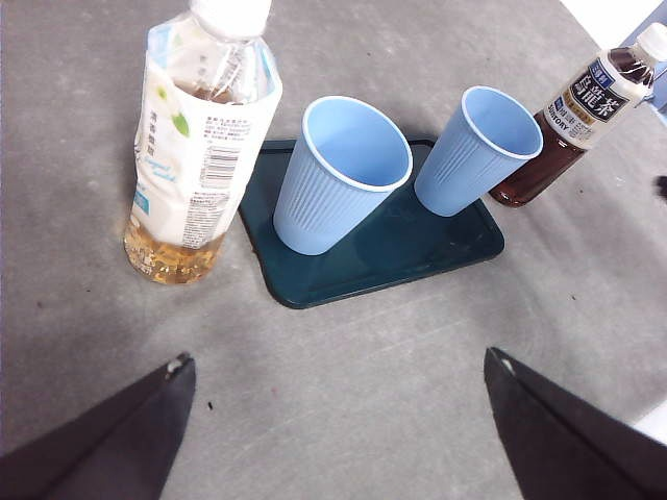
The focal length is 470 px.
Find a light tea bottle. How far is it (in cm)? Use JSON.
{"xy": [203, 146], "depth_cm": 22.4}
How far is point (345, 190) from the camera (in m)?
0.31
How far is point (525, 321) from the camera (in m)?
0.46
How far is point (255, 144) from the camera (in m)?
0.24
